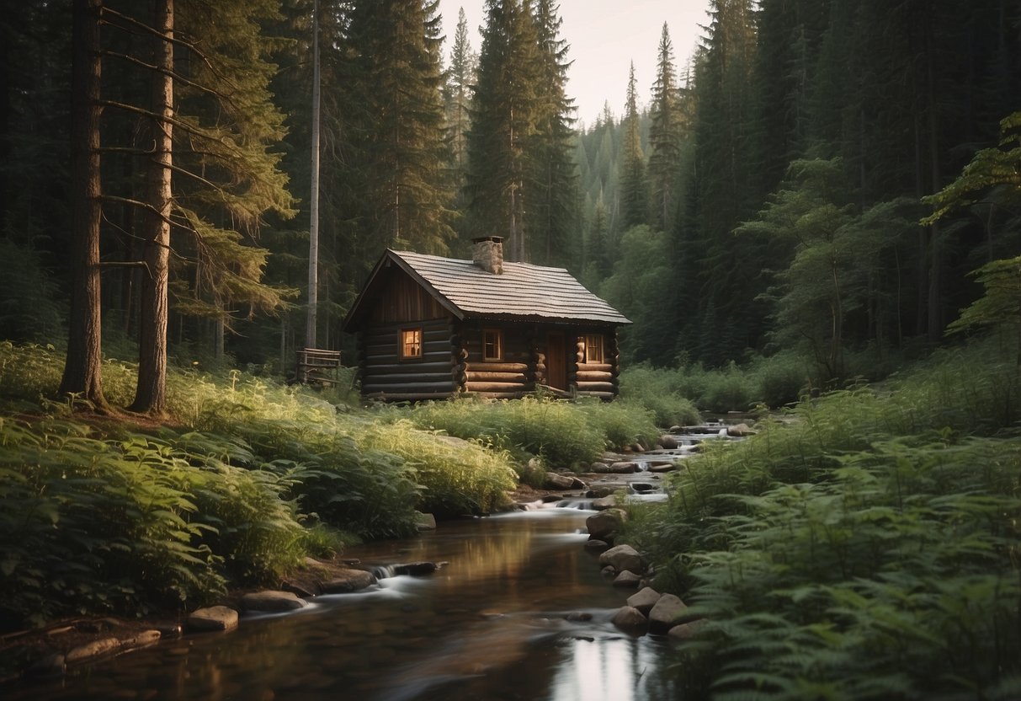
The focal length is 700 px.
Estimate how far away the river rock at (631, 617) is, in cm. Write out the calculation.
Opposite edges: (611, 619), (647, 620)
Real size: about 34.2 cm
Size in the image = sqrt((647 - 611)^2 + (620 - 619)^2) = 36 px
Depth = focal length * real size / size in the image = 700 * 34.2 / 36 = 665.0 cm
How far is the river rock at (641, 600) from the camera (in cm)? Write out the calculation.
Opposite edges: (651, 587), (636, 608)
Real size: about 25.1 cm
Size in the image = sqrt((651 - 636)^2 + (608 - 587)^2) = 26 px
Depth = focal length * real size / size in the image = 700 * 25.1 / 26 = 675.8 cm
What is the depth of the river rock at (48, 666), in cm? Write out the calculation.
Opposite edges: (26, 672), (66, 663)
Real size: about 31.0 cm
Size in the image = sqrt((66 - 26)^2 + (672 - 663)^2) = 41 px
Depth = focal length * real size / size in the image = 700 * 31.0 / 41 = 529.3 cm
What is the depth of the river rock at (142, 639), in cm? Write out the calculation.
Opposite edges: (123, 644), (161, 632)
Real size: about 34.1 cm
Size in the image = sqrt((161 - 123)^2 + (644 - 632)^2) = 40 px
Depth = focal length * real size / size in the image = 700 * 34.1 / 40 = 596.8 cm
